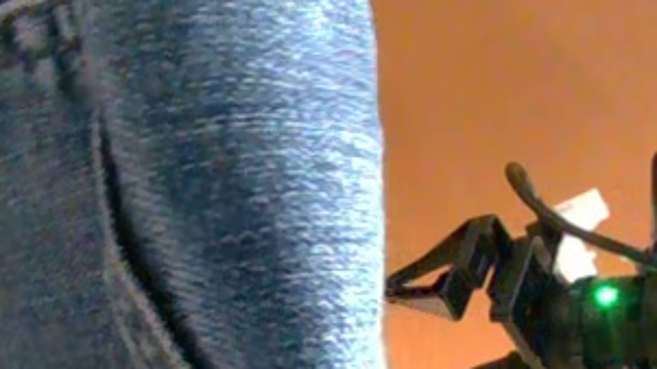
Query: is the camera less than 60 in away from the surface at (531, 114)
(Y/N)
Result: Y
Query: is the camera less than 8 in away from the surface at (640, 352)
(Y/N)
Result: N
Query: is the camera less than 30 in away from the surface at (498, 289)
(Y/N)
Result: Y
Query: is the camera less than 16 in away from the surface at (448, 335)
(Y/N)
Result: N
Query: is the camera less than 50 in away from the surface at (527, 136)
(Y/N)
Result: Y
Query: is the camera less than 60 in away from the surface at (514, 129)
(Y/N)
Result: Y
